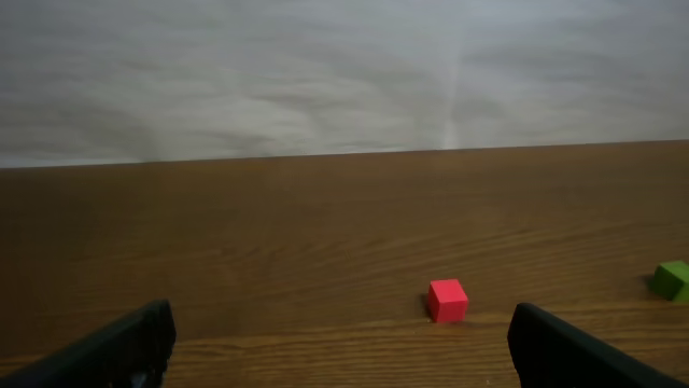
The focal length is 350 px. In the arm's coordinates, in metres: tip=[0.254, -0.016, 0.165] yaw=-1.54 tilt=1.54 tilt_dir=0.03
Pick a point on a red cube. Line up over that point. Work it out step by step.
Red cube: pixel (449, 300)
Spot straight below the gripper: below the image
Gap right in the image ≈ 0.087 m
Gap up in the image ≈ 0.157 m
Image right, in the arm's axes = (cos(yaw), sin(yaw)) = (cos(-1.54), sin(-1.54)) = (0.031, -1.000)
Image up, in the arm's axes = (-sin(yaw), cos(yaw)) = (1.000, 0.031)
Move = gap right × image right + gap up × image up = 0.087 × (0.031, -1.000) + 0.157 × (1.000, 0.031) = (0.160, -0.082) m
Goal = tip + move = (0.254, -0.016) + (0.160, -0.082) = (0.414, -0.098) m
Length of the move = √(0.160² + (-0.082)²) = 0.180 m
Already lined up (within 0.02 m)? 0.180 ≥ 0.02, so no
